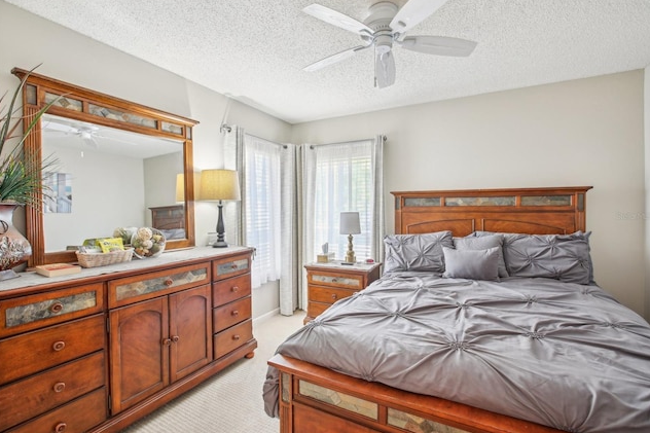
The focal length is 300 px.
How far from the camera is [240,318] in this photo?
9.07 ft

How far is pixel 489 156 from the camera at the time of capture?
3290mm

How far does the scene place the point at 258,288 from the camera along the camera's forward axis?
3741 millimetres

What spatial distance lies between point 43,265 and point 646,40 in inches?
179

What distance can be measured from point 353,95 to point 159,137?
201 centimetres

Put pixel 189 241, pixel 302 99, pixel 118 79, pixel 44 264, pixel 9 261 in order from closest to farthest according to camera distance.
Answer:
pixel 9 261
pixel 44 264
pixel 118 79
pixel 189 241
pixel 302 99

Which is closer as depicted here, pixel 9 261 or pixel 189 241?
pixel 9 261

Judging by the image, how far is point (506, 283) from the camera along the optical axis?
2.36 metres

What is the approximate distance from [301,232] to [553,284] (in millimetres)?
2850

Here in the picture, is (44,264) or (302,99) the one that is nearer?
(44,264)

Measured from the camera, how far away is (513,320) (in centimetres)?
162

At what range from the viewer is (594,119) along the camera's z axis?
288cm

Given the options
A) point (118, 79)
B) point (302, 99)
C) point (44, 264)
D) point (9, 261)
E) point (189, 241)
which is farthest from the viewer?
point (302, 99)

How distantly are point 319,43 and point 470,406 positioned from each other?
2.40 meters

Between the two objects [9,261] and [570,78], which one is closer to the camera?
[9,261]

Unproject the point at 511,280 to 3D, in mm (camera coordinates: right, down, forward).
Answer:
(1551, 529, 2471)

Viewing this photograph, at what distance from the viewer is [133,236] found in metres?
2.32

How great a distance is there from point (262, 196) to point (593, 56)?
3456 millimetres

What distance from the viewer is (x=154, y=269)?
6.68ft

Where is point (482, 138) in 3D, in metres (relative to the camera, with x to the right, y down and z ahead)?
(1.76, -0.87, 3.31)

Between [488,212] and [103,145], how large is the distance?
359 cm

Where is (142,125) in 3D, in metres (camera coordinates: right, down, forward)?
(-1.53, -0.76, 2.49)

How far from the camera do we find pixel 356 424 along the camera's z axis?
4.42ft
